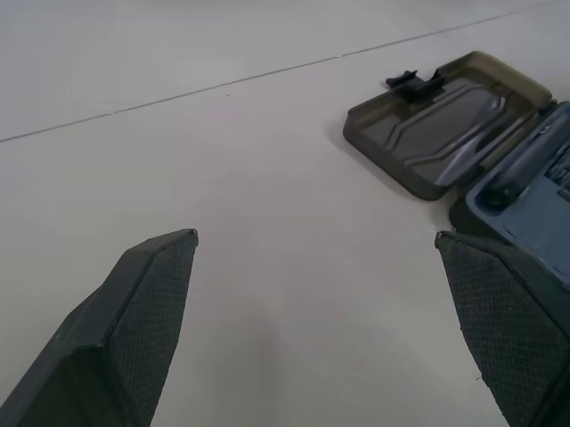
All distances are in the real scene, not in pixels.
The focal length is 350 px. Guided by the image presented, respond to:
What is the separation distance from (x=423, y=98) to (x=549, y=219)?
132mm

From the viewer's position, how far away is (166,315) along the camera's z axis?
0.254 feet

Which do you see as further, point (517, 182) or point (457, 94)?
point (457, 94)

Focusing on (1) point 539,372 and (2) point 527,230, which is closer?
(1) point 539,372

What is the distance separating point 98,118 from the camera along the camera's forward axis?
20.7 cm

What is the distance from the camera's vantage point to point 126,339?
60 millimetres

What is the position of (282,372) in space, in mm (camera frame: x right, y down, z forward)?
(-1, 61, 135)

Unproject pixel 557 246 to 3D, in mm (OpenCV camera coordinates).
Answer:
(150, 18, 191)

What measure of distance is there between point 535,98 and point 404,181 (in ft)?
0.626

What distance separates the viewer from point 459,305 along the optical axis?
0.296ft

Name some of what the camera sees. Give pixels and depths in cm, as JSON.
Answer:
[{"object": "lid", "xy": [444, 124], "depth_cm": 26.7}]

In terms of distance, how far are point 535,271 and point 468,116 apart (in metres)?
0.249

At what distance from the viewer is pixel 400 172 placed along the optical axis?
22.0 centimetres

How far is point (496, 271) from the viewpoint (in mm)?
74

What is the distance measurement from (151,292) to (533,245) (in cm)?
20.0

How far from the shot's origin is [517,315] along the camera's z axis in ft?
0.220

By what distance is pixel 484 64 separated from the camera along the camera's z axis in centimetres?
32.6

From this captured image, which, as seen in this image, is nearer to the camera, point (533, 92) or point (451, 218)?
point (451, 218)
